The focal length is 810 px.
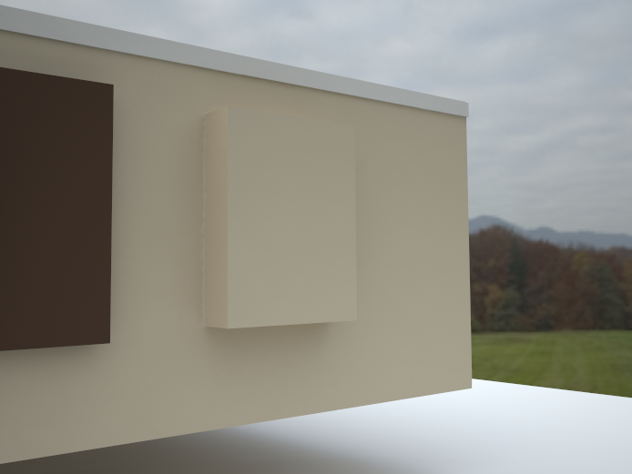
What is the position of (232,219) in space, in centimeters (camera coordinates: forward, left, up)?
(495, 51, 11)

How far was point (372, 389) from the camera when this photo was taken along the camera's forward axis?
601 centimetres

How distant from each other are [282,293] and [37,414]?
160cm

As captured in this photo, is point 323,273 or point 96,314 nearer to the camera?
point 96,314

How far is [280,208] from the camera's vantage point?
5.18 meters

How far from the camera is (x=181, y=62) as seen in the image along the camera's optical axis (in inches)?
199

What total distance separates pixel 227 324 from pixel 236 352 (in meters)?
0.42

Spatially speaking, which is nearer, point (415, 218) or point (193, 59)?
point (193, 59)

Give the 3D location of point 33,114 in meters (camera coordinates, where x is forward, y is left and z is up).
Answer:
(4.35, 1.51, 0.66)

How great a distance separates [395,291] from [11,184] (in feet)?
9.91

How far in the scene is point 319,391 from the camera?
18.7 feet

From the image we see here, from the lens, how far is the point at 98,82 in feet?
15.1

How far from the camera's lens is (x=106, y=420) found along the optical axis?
15.4ft

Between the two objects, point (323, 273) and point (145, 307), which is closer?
point (145, 307)

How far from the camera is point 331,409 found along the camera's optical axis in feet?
18.9

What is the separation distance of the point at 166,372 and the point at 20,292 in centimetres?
106

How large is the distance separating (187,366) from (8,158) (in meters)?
1.65

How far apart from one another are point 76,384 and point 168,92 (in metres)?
1.82

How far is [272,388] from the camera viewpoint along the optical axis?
5.44 metres

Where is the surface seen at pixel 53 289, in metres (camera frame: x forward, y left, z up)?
(4.39, 1.41, -0.28)

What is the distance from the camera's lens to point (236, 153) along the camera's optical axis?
4984mm

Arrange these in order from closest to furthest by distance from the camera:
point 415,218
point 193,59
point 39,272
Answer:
point 39,272
point 193,59
point 415,218

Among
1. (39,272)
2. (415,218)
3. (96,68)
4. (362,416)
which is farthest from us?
(362,416)
